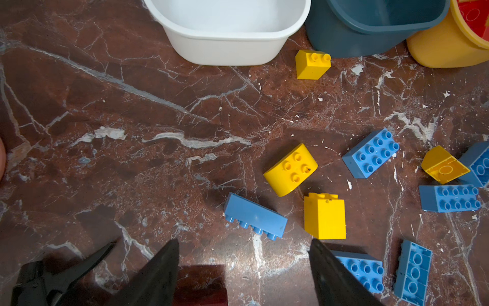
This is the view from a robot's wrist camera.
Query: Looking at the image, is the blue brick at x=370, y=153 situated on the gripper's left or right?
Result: right
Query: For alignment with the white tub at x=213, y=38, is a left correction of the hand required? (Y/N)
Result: Y
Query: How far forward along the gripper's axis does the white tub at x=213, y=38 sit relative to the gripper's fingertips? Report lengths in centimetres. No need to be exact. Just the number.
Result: 12
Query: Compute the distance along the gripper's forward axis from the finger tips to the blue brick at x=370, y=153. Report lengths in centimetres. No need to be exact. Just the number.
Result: 13
